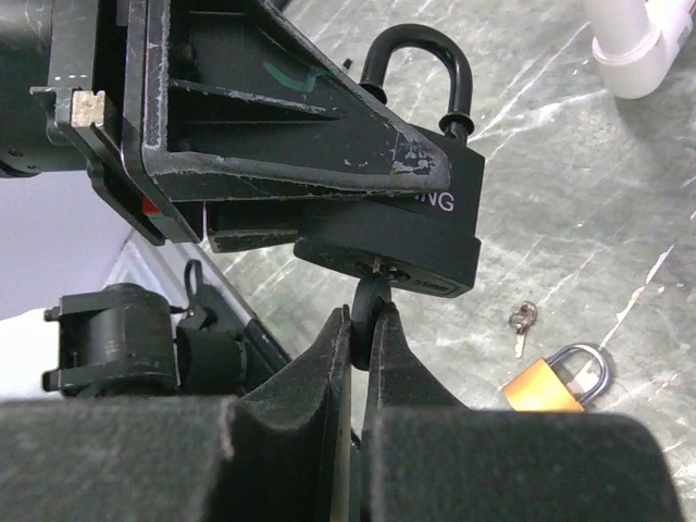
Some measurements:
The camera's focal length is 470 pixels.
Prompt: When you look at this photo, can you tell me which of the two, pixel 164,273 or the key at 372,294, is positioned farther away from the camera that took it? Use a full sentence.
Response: Ranking pixel 164,273 and the key at 372,294 by depth, the farther comes out as pixel 164,273.

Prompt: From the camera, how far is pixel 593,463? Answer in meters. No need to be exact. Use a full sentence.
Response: The distance from the camera to pixel 593,463 is 0.03 m.

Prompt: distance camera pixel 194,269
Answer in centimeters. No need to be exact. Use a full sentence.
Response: Along the camera's viewing axis, pixel 194,269 is 51 cm out.

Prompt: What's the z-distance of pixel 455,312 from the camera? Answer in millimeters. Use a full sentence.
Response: The z-distance from the camera to pixel 455,312 is 317 mm.

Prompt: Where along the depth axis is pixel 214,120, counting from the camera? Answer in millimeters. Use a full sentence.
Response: Pixel 214,120 sits 132 mm from the camera.

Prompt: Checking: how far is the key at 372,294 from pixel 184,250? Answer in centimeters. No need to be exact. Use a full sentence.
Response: The straight-line distance between the key at 372,294 and pixel 184,250 is 45 cm.

